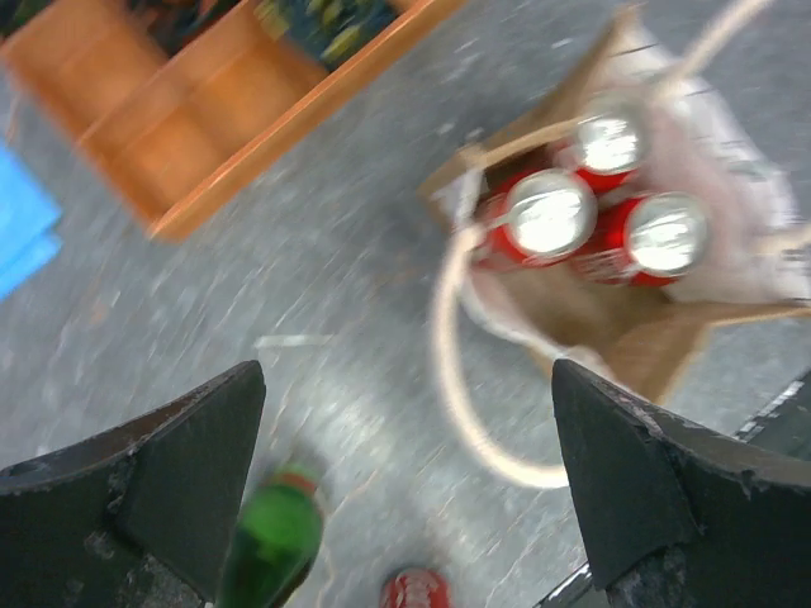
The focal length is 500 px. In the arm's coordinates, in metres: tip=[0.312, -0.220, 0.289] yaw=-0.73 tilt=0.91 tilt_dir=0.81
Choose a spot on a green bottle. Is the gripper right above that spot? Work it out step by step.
Green bottle: pixel (276, 537)
Spot straight below the gripper: (398, 334)
Gap right in the image ≈ -0.081 m
Gap up in the image ≈ -0.127 m
Image right, in the arm's axes = (cos(yaw), sin(yaw)) = (cos(-0.73), sin(-0.73)) = (0.745, -0.667)
Image up, in the arm's axes = (-sin(yaw), cos(yaw)) = (0.667, 0.745)
Move = gap right × image right + gap up × image up = -0.081 × (0.745, -0.667) + (-0.127) × (0.667, 0.745) = (-0.145, -0.041) m
Goal = tip + move = (0.312, -0.220) + (-0.145, -0.041) = (0.167, -0.261) m
Distance to move = √((-0.145)² + (-0.041)²) = 0.151 m
Lined up (within 0.02 m)? 0.151 ≥ 0.02, so no
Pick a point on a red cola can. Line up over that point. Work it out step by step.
Red cola can: pixel (649, 240)
Spot straight below the gripper: (398, 334)
Gap right in the image ≈ 0.159 m
Gap up in the image ≈ 0.063 m
Image right, in the arm's axes = (cos(yaw), sin(yaw)) = (cos(-0.73), sin(-0.73)) = (0.745, -0.667)
Image up, in the arm's axes = (-sin(yaw), cos(yaw)) = (0.667, 0.745)
Move = gap right × image right + gap up × image up = 0.159 × (0.745, -0.667) + 0.063 × (0.667, 0.745) = (0.160, -0.059) m
Goal = tip + move = (0.312, -0.220) + (0.160, -0.059) = (0.472, -0.279) m
Distance to move = √(0.160² + (-0.059)²) = 0.171 m
Lined up to begin with (within 0.02 m)? 0.171 ≥ 0.02, so no
